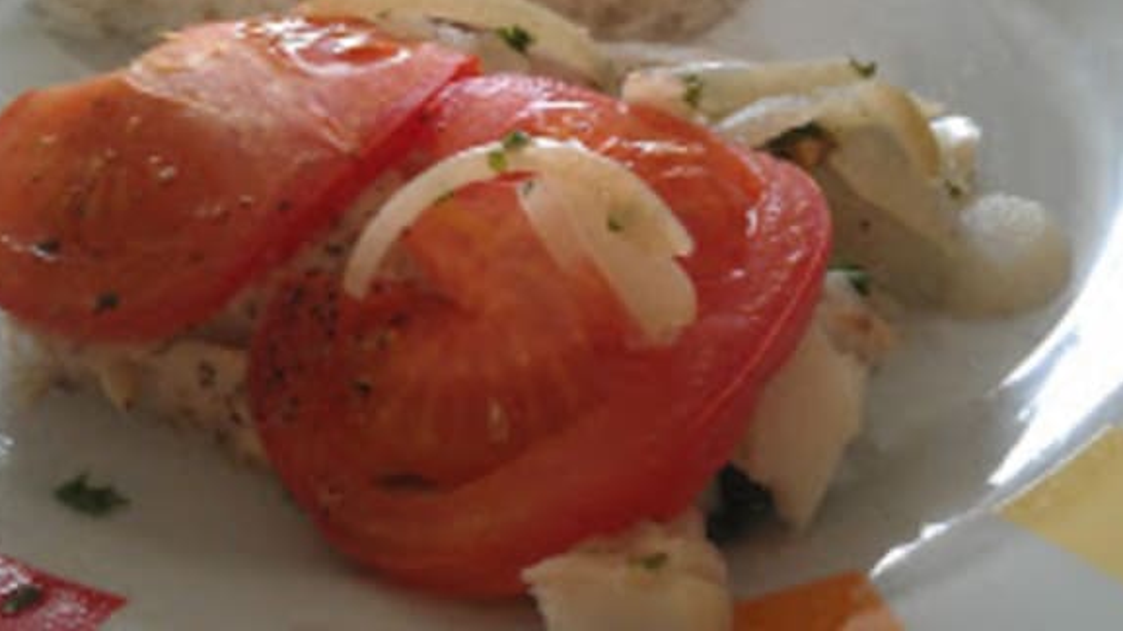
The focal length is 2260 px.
What is the depth value of the red tomato slice at (532, 355)?
Options: 0.250 meters | 0.452 meters

0.250 meters

For my lab report, what is the width of the red tomato slice at (532, 355)?
Options: 0.038 meters | 0.012 meters | 0.068 meters | 0.022 meters

0.068 meters

Estimate the distance from the camera to the white onion slice at (563, 222).
Options: 1.154 meters | 0.540 meters | 0.252 meters

0.252 meters

